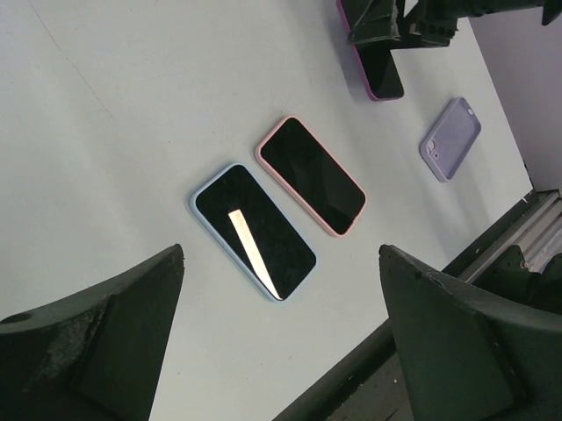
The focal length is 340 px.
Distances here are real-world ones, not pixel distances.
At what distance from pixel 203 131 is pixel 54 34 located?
152mm

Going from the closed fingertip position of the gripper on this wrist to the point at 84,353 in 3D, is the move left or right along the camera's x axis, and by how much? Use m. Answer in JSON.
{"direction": "left", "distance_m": 0.043}

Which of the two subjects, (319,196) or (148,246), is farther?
(319,196)

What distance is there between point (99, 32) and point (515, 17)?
2.289ft

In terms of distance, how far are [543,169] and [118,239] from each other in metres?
0.80

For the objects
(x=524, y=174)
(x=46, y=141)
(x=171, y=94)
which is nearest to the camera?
(x=46, y=141)

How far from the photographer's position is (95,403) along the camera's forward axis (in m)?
0.08

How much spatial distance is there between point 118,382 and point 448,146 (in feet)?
1.88

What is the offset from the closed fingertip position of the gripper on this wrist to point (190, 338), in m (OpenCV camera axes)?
(-0.088, 0.103, 0.179)

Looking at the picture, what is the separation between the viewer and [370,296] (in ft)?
1.45

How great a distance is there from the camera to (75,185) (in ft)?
0.98

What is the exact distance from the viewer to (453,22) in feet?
1.29

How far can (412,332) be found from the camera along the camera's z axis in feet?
0.36

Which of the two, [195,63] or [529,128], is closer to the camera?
[195,63]

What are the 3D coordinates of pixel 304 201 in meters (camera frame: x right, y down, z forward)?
(0.023, -0.014, 0.397)

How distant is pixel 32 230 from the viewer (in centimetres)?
27.9

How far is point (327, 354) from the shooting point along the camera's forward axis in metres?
0.40

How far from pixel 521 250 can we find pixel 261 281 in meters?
0.52

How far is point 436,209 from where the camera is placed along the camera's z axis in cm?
52.2

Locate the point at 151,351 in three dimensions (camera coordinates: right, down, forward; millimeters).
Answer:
(-44, 46, 114)

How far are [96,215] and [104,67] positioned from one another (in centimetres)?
14.2

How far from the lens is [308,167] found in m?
0.41

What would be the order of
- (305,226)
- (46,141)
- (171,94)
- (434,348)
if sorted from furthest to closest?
(305,226), (171,94), (46,141), (434,348)

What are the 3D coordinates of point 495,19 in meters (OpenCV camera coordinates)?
(0.402, -0.368, 0.645)

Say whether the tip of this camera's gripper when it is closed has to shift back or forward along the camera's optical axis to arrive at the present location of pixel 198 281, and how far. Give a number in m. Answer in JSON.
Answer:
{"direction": "forward", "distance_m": 0.189}

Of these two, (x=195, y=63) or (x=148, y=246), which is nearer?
(x=148, y=246)

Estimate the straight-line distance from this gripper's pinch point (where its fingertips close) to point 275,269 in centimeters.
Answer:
22.4
